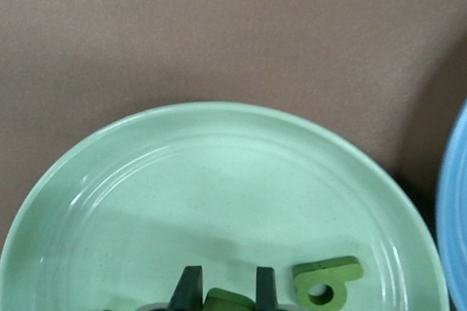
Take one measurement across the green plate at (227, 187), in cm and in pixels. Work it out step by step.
Physical size ~ 17.5 cm
Opposite edges: (13, 225), (432, 241)
Size in the image = sqrt((432 - 13)**2 + (241 - 225)**2) = 419 px
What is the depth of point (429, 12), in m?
0.164
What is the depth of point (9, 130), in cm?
18.3
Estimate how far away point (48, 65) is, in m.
0.177
